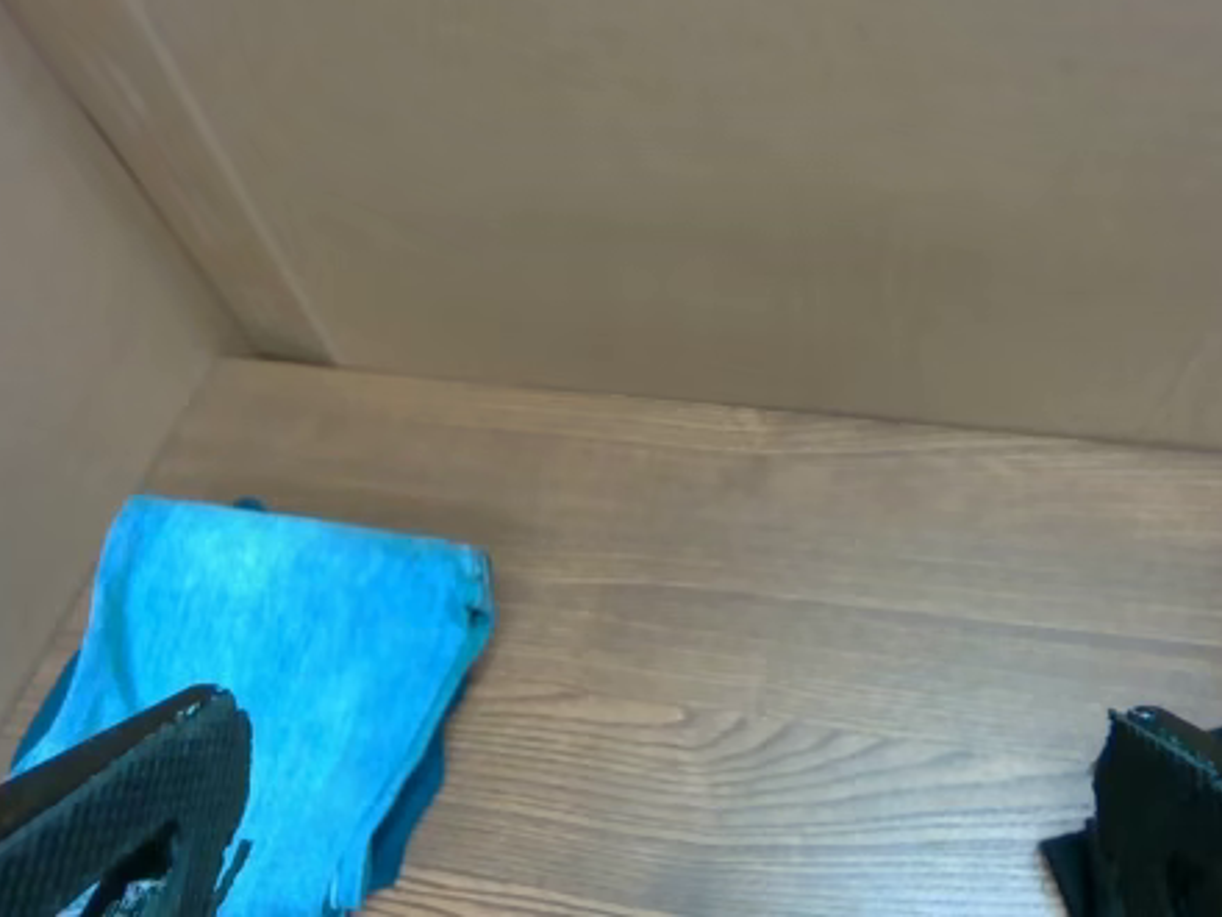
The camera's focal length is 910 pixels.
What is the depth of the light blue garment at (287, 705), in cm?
55.7
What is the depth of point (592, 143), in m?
0.553
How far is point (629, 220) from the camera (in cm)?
60.1
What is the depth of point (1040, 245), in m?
0.566
